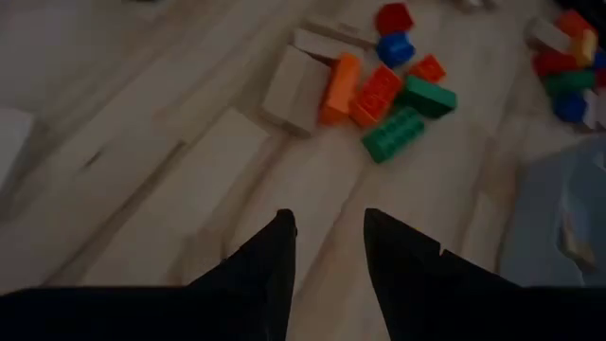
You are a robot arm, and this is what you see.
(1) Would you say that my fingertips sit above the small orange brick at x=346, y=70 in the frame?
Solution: No.
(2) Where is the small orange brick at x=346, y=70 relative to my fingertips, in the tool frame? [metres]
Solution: Right: 0.027 metres; up: 0.048 metres; forward: 0.207 metres.
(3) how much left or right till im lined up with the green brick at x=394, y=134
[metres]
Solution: Right: 0.078 metres.
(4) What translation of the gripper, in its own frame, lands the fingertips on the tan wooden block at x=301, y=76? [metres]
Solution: Left: 0.014 metres; up: 0.043 metres; forward: 0.206 metres.
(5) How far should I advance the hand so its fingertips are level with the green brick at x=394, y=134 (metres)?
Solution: 0.204 metres.
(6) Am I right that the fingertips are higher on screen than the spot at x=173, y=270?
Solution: Yes.
